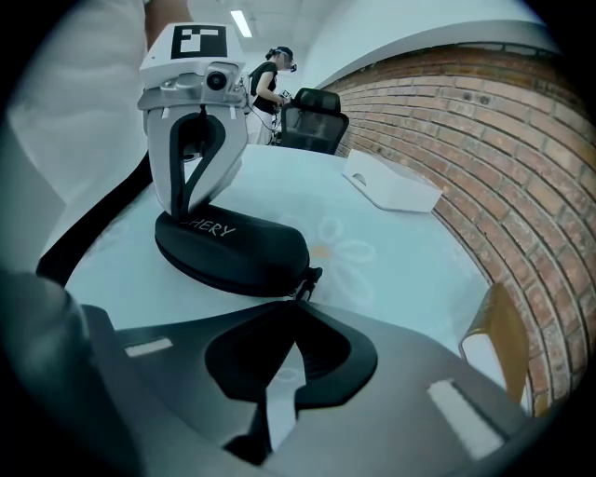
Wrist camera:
Give the pixel coordinates of any case. If it isn't there, say absent. (234, 251)
Can you measure the lettering near (217, 227) to point (299, 132) (millimeters)? Tell me briefly. If it isn't there, say absent. Roughly 1150 millimeters.
